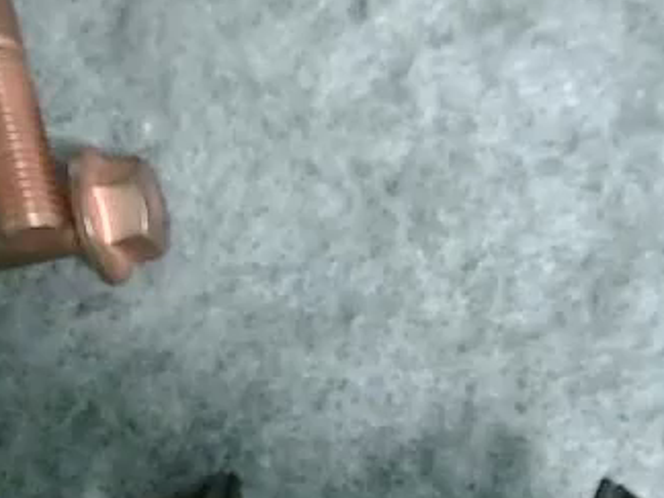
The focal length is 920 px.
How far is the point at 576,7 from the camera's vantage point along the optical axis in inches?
6.06

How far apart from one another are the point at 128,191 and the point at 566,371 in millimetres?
70

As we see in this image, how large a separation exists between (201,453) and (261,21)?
70mm

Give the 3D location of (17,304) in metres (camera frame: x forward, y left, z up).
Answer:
(0.143, 0.049, -0.009)

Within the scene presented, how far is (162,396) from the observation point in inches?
5.48

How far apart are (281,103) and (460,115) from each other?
28 millimetres

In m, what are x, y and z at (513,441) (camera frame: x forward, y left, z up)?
(0.137, -0.027, -0.029)

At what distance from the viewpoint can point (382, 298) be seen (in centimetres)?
14.3

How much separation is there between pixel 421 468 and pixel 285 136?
5.6 cm

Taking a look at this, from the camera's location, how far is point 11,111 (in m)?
0.136

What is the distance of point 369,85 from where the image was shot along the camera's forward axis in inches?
5.95

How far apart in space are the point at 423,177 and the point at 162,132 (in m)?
0.042

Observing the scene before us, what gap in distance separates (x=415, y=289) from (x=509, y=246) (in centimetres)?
1.6

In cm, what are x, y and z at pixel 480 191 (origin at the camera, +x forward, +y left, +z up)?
(14.7, -2.3, 0.9)

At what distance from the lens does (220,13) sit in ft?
0.507

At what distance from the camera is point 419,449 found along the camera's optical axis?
137 mm

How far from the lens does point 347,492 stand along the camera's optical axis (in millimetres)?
135

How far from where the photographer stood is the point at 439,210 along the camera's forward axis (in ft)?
0.479
